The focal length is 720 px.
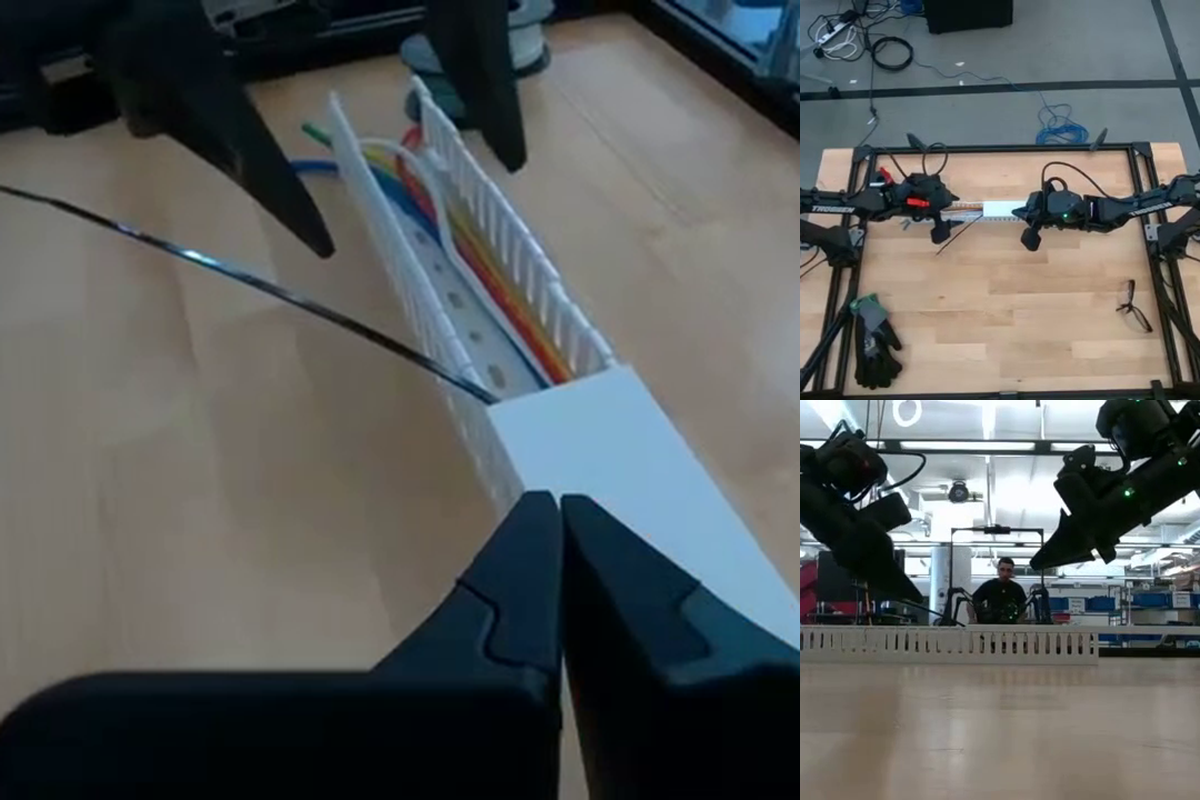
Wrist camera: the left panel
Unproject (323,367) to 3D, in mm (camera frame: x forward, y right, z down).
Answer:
(317, -32, -14)

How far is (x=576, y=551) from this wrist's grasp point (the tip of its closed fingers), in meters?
0.024

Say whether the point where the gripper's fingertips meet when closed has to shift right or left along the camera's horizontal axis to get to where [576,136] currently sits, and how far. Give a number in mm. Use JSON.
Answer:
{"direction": "right", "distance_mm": 82}

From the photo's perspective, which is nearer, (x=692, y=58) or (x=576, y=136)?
(x=576, y=136)

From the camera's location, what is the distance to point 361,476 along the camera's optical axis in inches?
10.90

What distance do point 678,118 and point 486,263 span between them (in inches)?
7.84

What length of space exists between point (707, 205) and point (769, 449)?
0.161 metres

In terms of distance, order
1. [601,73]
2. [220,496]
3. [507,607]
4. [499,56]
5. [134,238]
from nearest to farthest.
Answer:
[507,607], [499,56], [220,496], [134,238], [601,73]

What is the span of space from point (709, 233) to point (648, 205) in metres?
0.038

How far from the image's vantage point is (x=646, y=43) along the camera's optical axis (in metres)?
0.494

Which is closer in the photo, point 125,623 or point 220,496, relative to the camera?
point 125,623

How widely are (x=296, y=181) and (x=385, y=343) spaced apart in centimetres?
9.3

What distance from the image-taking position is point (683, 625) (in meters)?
0.063

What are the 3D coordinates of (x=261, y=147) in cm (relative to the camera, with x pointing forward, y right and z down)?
(22.7, -4.2, -7.7)

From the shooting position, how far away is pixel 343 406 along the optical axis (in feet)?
0.988

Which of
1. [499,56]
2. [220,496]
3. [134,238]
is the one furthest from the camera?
[134,238]

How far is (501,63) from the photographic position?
24.6 cm

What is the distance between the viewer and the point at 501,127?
0.251 m

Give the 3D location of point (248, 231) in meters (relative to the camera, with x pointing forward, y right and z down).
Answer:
(0.389, -0.078, -0.087)

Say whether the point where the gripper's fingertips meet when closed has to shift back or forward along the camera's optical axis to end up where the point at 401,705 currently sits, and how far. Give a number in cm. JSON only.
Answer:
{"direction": "back", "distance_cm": 7.1}

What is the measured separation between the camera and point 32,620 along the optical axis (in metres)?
0.253

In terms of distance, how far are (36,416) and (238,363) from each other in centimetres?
8.4

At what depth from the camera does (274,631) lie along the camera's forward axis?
23.9 centimetres

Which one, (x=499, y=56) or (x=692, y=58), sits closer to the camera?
(x=499, y=56)

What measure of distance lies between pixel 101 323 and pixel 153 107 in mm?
147

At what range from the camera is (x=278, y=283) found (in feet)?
1.175

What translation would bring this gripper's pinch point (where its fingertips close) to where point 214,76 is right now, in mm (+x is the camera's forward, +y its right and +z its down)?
(111, -77, -114)
